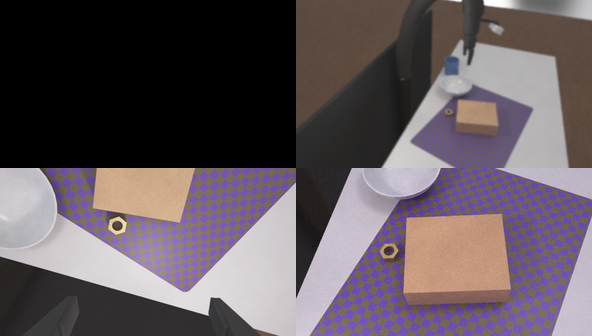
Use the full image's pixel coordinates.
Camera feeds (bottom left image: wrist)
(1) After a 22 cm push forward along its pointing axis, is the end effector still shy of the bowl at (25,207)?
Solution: Yes.
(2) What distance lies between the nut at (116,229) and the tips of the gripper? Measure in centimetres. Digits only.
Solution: 30.4
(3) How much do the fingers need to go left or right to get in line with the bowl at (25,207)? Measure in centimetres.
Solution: 21.5 left
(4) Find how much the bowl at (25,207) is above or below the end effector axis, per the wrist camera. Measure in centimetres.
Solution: 0.2 up
